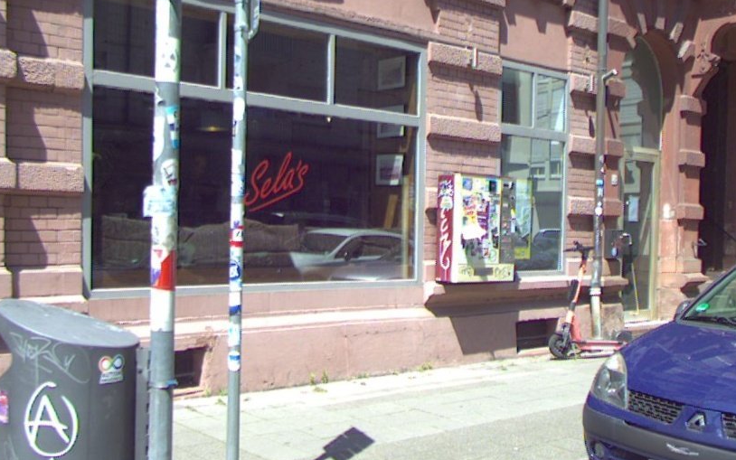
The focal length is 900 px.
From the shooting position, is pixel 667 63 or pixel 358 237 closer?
pixel 358 237

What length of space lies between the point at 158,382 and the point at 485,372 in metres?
3.23

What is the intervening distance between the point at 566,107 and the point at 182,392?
18.8ft

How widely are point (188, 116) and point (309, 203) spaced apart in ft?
5.94

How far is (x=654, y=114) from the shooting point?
1240 cm

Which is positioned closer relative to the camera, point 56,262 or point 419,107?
point 56,262

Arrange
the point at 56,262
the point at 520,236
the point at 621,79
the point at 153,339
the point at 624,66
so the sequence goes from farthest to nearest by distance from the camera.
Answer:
the point at 624,66 > the point at 621,79 > the point at 520,236 > the point at 153,339 > the point at 56,262

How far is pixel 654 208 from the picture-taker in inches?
478

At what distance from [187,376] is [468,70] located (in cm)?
425

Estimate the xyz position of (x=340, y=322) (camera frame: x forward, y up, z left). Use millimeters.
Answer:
(7943, -791, 246)

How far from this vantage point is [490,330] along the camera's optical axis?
30.6 ft

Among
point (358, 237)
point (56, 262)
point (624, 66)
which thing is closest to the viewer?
point (56, 262)

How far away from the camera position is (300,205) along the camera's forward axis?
10.9 meters

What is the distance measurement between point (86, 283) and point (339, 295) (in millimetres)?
2408

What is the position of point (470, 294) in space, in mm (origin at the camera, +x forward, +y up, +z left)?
(9190, -629, -1040)

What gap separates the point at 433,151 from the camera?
886 centimetres

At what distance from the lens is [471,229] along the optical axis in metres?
8.62

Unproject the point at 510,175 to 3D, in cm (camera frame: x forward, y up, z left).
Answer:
(980, 56, -153)

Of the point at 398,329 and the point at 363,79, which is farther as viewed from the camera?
the point at 363,79

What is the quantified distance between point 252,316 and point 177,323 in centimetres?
72

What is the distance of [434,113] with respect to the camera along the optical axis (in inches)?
348

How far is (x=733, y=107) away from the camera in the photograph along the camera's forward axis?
1348cm

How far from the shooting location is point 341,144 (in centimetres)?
978
